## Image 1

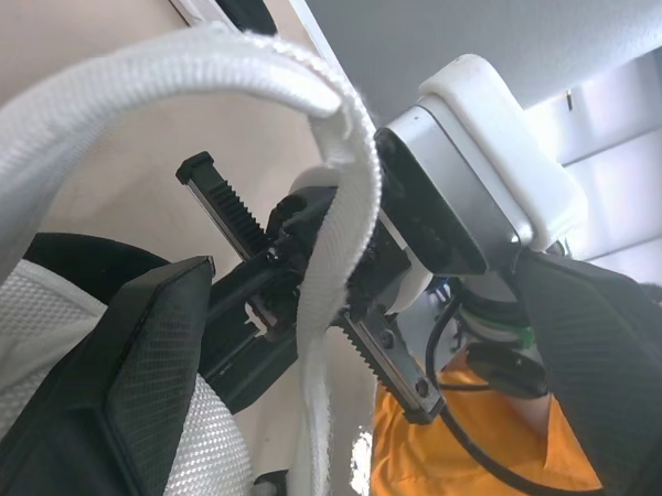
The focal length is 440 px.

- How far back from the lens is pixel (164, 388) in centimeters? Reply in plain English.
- Somewhere near 7.0 cm.
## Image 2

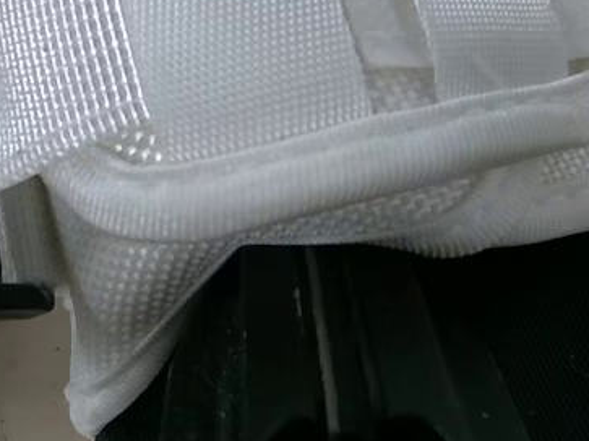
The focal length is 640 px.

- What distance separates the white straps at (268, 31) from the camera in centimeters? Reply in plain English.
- Approximately 6.5 cm.
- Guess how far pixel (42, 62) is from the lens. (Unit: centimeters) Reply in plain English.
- About 6.6 cm.
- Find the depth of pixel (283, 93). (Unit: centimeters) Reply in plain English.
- It's roughly 6.4 cm from the lens.
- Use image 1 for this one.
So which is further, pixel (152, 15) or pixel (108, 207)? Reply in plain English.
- The more distant is pixel (152, 15).
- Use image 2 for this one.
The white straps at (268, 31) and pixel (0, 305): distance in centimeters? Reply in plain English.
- Around 4.2 cm, point to point.
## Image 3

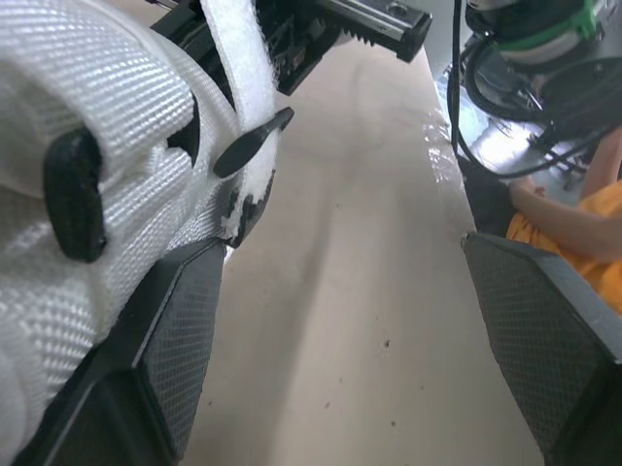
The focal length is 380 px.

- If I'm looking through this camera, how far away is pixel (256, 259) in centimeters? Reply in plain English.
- It's roughly 14.0 cm from the lens.
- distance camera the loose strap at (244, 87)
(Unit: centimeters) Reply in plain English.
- Approximately 8.8 cm.
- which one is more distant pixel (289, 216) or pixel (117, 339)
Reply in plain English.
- Pixel (289, 216) is more distant.
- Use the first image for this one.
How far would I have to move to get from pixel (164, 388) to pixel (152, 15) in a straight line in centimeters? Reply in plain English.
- 23.8 cm
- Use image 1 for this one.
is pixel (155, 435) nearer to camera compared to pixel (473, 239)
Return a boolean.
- true
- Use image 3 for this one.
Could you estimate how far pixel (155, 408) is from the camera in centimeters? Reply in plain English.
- 5.9 cm, roughly.
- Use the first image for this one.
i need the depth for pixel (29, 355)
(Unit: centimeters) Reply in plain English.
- That's 8.6 cm.
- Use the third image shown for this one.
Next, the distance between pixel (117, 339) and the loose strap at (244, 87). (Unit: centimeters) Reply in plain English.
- That's roughly 5.9 cm.
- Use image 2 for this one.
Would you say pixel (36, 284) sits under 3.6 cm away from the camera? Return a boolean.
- false
